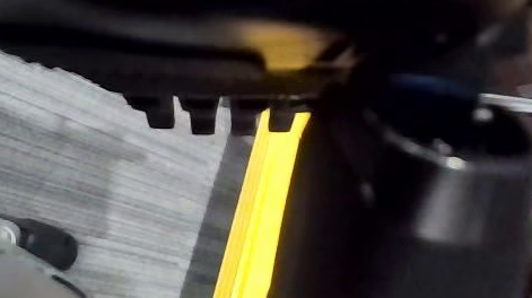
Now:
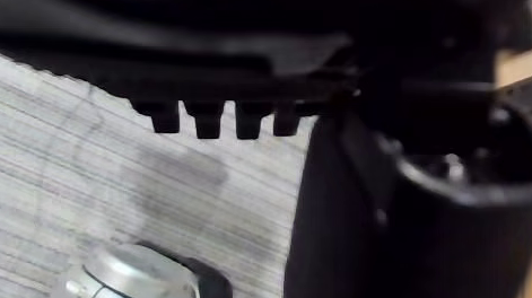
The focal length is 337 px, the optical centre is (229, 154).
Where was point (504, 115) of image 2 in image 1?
on the gripper
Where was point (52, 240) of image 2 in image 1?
out of view
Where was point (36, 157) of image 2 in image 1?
out of view
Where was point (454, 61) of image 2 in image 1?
on the gripper
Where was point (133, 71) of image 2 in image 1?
on the gripper
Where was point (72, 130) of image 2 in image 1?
out of view
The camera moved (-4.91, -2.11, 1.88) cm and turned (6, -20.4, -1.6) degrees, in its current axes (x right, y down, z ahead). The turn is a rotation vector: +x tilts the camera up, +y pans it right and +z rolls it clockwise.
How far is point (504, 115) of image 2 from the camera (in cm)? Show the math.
In image 1: it moves with the camera, so can't triangulate
Depth ≈ 5.7 cm
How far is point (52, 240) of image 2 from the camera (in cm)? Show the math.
In image 1: out of view, so can't triangulate
Depth ≈ 50.7 cm
